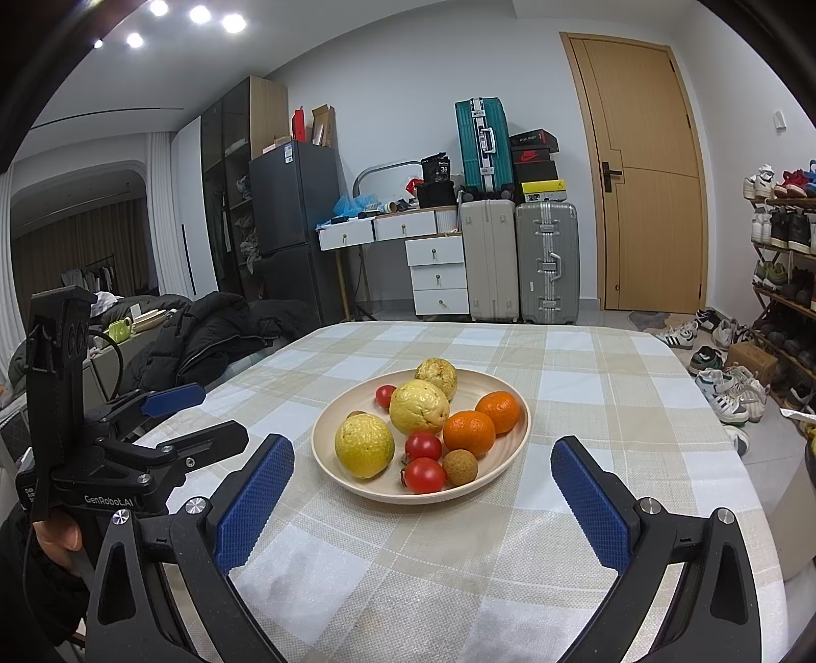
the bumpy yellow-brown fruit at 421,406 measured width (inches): 2.1
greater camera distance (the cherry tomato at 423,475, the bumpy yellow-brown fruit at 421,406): bumpy yellow-brown fruit
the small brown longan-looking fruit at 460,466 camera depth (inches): 9.0
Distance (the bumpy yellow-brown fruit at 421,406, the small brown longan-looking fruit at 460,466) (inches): 2.7
